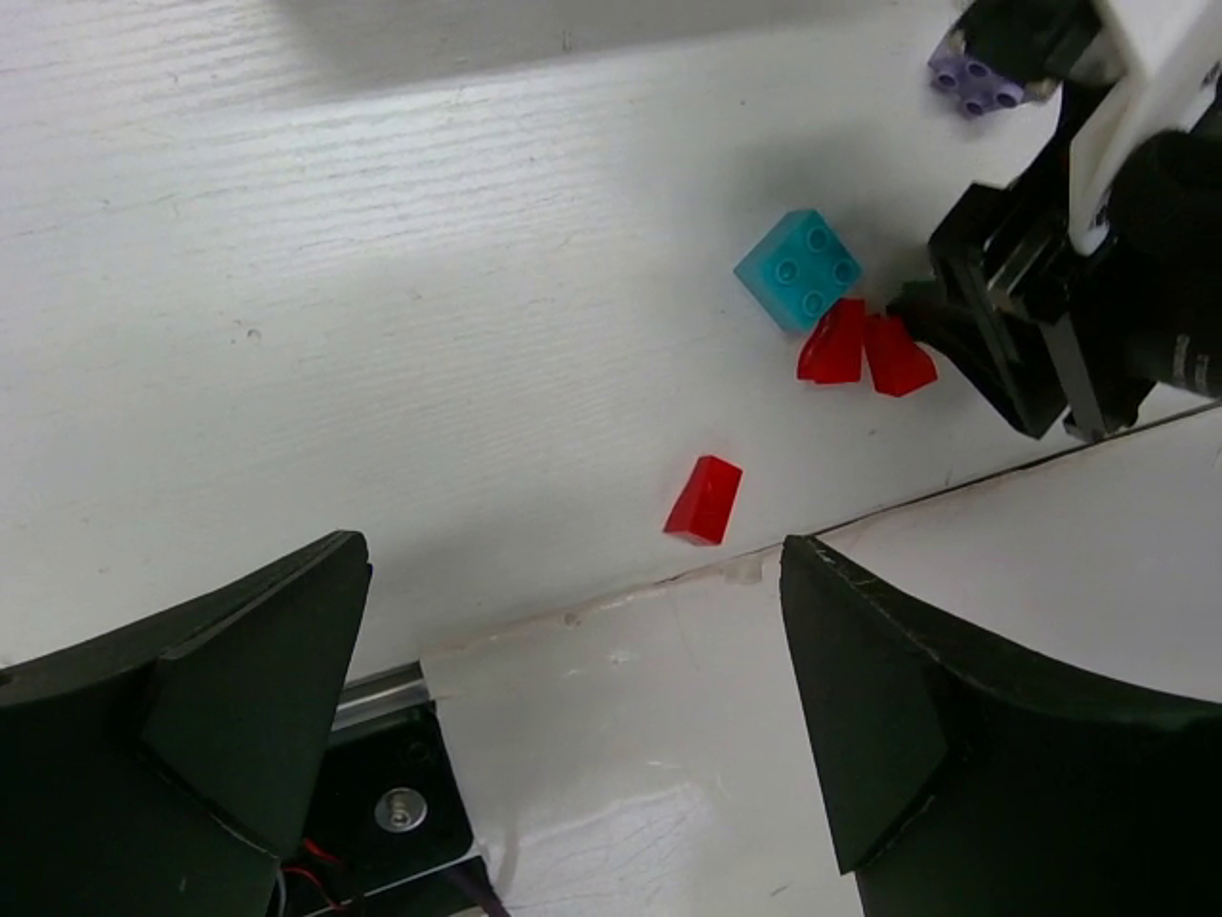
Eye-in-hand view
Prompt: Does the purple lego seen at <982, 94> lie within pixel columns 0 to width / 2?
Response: no

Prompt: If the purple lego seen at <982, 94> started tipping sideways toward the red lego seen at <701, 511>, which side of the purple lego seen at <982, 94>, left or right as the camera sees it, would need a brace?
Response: left

